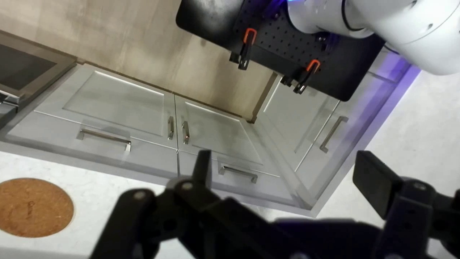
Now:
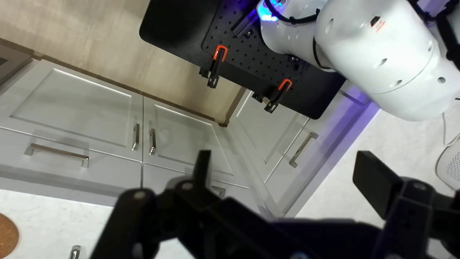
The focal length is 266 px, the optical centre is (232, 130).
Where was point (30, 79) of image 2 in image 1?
[75, 79]
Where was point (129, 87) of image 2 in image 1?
[161, 87]
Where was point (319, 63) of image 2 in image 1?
[348, 26]
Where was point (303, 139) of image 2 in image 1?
[333, 124]
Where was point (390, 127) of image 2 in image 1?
[425, 103]
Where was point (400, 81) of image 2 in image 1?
[431, 25]
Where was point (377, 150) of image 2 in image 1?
[411, 128]
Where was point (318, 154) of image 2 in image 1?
[350, 136]
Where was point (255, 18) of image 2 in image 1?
[282, 0]
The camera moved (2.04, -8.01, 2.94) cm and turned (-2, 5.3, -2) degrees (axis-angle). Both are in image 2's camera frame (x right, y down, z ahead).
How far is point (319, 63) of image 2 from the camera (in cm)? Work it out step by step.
Match in image 1: (348, 26)
Lens distortion: small
Corrected for the turn = (348, 26) rotated by (2, -5.3, 2) degrees = (325, 23)
Shift in y = 23 - 63 = -40 px
Pixels from centre = 23 - 130 = -107 px
Depth = (focal length × move down - pixels from centre × move ahead) / shift = (266 × (-8.01) - (-107) × 2.94) / (-40) = (-2130.66 - (-314.58)) / (-40) = -1816.08 / (-40) = 45.4 cm
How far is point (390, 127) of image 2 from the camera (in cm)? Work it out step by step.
Match in image 1: (425, 103)
Lens distortion: small
Corrected for the turn = (425, 103) rotated by (2, -5.3, 2) degrees = (391, 101)
Shift in y = 101 - 127 = -26 px
Pixels from centre = 101 - 130 = -29 px
Depth = (focal length × move down - pixels from centre × move ahead) / shift = (266 × (-8.01) - (-29) × 2.94) / (-26) = (-2130.66 - (-85.26)) / (-26) = -2045.4 / (-26) = 78.7 cm
